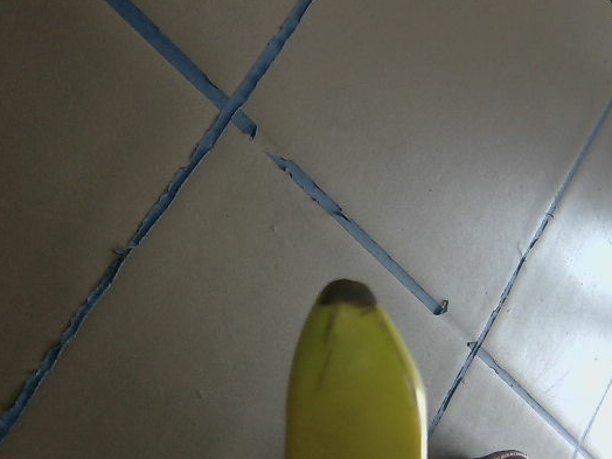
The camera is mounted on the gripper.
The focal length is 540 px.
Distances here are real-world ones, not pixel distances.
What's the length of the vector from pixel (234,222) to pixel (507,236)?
33.8cm
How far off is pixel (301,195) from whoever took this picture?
39.4cm
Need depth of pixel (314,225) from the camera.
40.8cm
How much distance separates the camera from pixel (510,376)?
65.2cm
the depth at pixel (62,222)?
29.5cm
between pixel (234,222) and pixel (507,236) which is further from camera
pixel (507,236)
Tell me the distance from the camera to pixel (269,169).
37.1cm
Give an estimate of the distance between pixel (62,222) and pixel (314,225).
17.9cm
